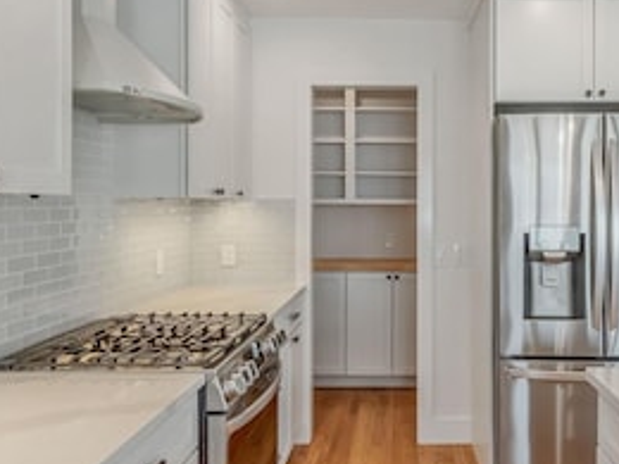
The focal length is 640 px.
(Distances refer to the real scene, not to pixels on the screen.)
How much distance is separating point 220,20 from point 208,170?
76 centimetres

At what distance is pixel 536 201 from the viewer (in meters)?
2.71

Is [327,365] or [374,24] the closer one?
[374,24]

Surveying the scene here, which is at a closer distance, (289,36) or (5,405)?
(5,405)

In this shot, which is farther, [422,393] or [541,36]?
[422,393]

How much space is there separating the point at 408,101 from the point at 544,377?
286 centimetres

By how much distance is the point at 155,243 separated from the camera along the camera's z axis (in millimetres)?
3169

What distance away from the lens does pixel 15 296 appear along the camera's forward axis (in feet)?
6.87

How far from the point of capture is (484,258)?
3000 mm

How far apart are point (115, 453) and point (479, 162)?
2.30 meters

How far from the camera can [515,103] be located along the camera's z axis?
2.89 m

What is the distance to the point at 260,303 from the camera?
300 centimetres

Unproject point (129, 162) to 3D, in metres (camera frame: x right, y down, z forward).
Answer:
(-0.70, -0.29, 2.72)

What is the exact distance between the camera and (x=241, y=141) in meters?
3.46

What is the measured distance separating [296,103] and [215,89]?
0.76 metres

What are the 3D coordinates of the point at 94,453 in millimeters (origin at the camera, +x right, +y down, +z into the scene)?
(-373, 395, 1243)

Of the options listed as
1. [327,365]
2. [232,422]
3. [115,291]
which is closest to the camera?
[232,422]

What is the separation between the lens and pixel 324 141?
195 inches

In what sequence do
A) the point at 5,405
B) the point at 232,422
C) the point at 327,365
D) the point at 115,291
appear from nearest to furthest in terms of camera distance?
the point at 5,405, the point at 232,422, the point at 115,291, the point at 327,365

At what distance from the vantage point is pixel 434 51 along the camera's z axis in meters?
3.57

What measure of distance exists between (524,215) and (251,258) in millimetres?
1634

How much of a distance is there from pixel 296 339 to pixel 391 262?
161 cm

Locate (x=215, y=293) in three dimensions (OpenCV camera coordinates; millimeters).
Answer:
(-442, 306, 3366)
